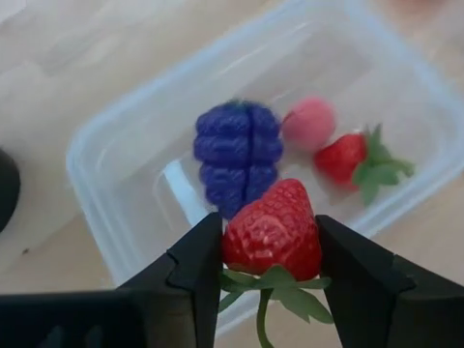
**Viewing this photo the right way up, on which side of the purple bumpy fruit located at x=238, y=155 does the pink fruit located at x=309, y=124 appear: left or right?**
right

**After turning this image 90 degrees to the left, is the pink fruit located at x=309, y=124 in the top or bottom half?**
top

